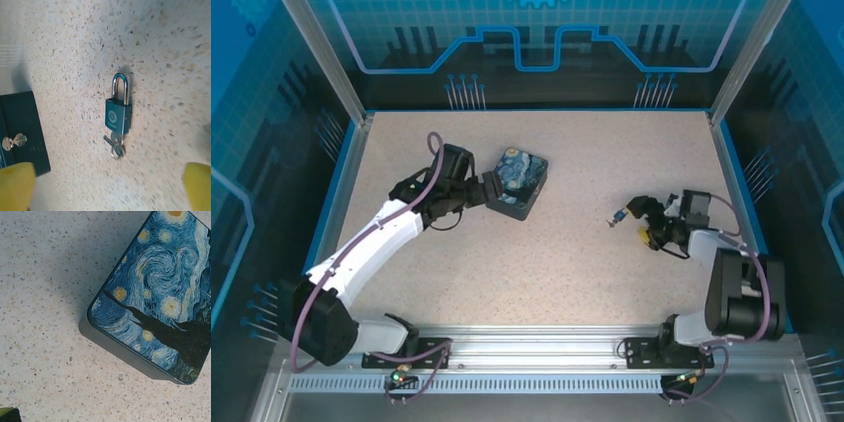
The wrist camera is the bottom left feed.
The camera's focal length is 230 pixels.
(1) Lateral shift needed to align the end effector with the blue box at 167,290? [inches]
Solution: 1.4 in right or so.
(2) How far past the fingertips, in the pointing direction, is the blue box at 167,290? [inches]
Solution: Around 6.4 in to go.
